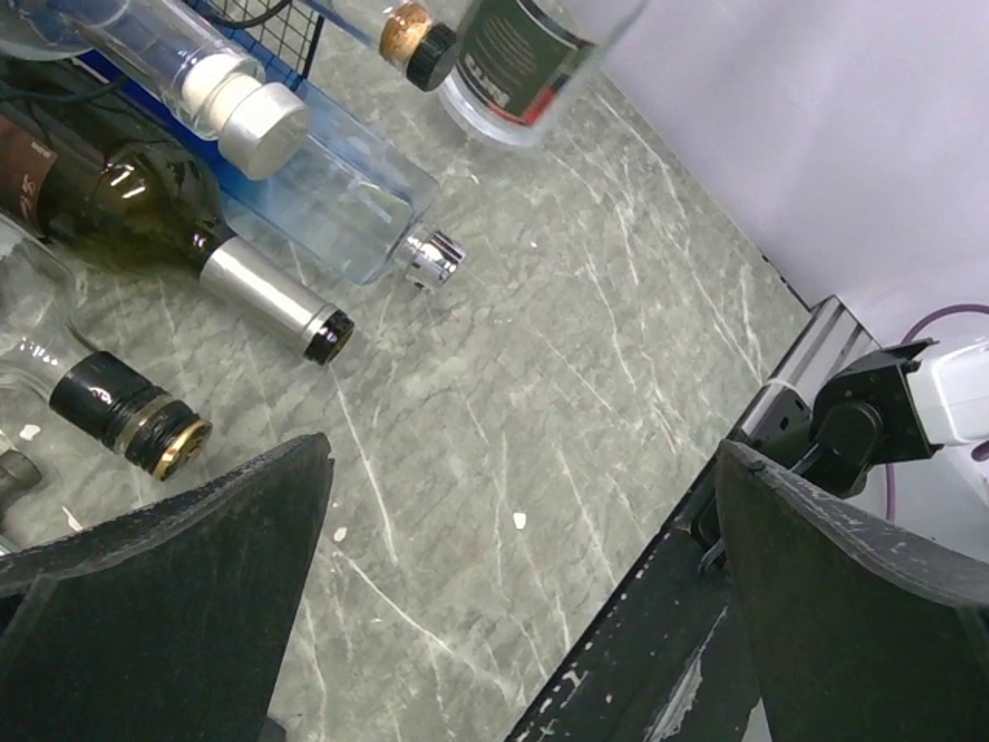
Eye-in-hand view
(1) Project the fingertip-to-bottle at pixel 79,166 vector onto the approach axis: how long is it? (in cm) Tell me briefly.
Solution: 16.0 cm along the approach axis.
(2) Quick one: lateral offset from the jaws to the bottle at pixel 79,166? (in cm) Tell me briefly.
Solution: Close to 19.2 cm to the left.
